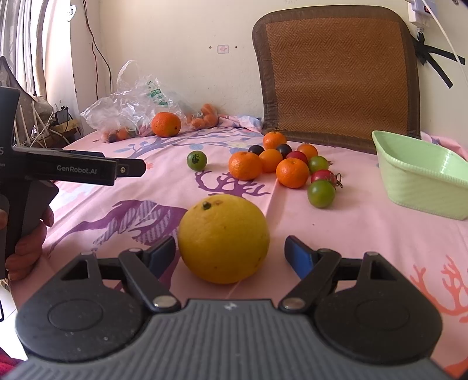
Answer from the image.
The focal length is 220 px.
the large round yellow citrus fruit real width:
2.3in.
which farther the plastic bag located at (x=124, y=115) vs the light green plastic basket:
The plastic bag.
